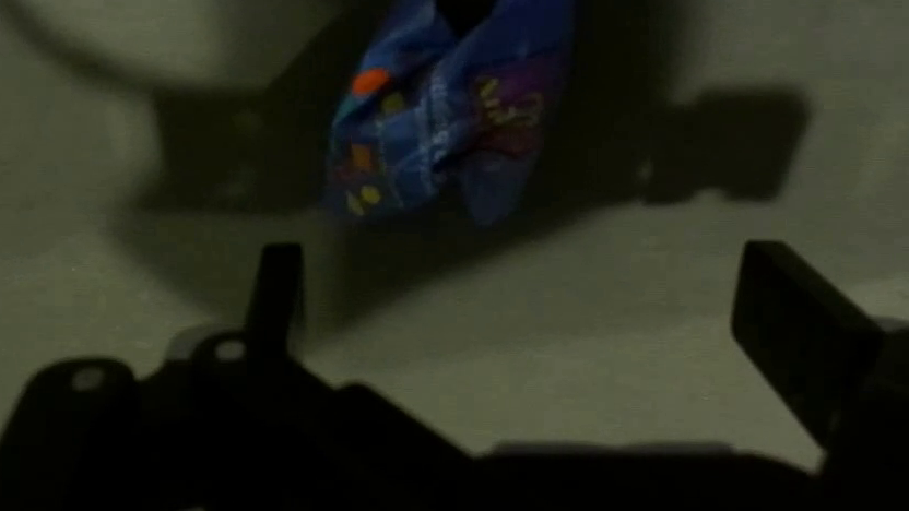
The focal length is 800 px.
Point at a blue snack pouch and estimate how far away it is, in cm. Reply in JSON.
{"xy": [449, 103], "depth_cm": 16.2}
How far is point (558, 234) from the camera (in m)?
0.220
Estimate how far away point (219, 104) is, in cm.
19.6
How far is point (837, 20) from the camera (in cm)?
18.0
